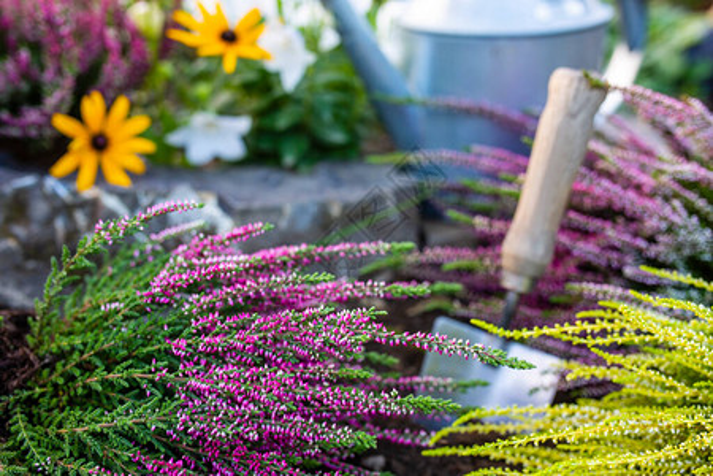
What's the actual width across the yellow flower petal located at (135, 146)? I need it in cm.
1.1cm
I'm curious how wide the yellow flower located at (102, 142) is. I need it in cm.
7.9cm
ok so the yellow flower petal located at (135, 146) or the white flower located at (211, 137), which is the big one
the white flower
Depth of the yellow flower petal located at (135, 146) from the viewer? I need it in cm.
74.3cm
